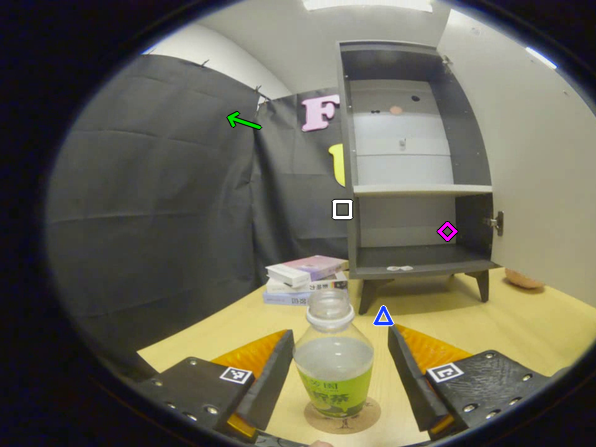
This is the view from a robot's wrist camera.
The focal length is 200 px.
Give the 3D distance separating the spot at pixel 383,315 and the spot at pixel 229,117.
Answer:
About 134.7 cm
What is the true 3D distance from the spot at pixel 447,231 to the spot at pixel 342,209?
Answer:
About 53.5 cm
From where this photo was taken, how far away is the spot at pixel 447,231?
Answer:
About 54.1 cm
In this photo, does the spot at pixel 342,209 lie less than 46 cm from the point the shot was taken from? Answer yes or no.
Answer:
No
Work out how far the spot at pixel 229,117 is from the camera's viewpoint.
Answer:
About 102.2 cm
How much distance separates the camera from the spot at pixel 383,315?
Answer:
About 40.7 cm
